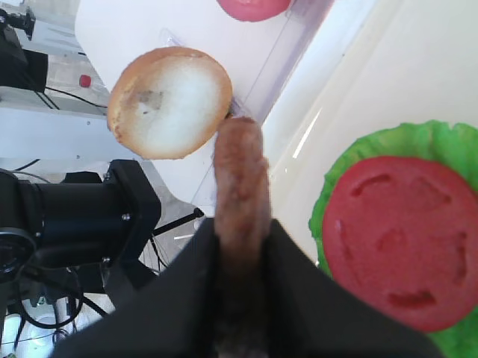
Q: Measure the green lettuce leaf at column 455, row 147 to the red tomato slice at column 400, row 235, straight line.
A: Around 5cm.
